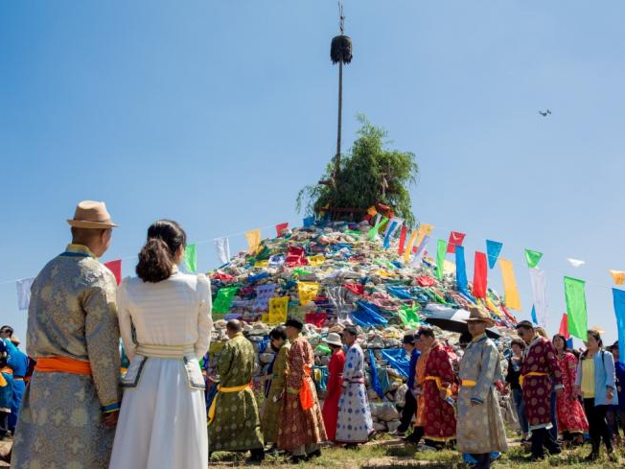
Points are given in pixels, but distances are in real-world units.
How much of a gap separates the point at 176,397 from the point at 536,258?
36.8 ft

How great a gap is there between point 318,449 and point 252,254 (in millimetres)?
16964

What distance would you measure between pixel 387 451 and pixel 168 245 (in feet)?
20.3

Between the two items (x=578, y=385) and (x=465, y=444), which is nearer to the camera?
(x=465, y=444)

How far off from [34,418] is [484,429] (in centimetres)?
448

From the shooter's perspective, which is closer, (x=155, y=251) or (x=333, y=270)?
(x=155, y=251)

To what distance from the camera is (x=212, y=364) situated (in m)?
13.6

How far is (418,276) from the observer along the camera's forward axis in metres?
20.0

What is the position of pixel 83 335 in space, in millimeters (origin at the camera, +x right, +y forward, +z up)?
(-1325, 3680, -584)

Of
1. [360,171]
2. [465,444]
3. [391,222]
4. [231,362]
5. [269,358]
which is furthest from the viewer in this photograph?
[360,171]

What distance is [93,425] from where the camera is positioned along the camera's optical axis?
359 cm

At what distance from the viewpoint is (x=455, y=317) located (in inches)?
347

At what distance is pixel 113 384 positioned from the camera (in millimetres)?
3600

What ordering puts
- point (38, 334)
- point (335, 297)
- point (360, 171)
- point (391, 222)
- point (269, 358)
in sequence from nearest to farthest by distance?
point (38, 334) → point (269, 358) → point (335, 297) → point (391, 222) → point (360, 171)

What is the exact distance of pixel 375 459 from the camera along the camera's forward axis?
8.17m

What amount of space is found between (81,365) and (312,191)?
2539 cm

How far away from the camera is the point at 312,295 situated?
57.9 feet

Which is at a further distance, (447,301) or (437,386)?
(447,301)

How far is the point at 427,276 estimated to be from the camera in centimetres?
2050

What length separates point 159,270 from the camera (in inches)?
146

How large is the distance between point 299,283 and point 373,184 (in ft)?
35.3

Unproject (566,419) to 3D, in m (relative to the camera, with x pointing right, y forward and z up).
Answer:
(3.76, 9.49, -2.74)

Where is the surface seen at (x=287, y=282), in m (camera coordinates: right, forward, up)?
(-0.76, 18.99, -1.43)
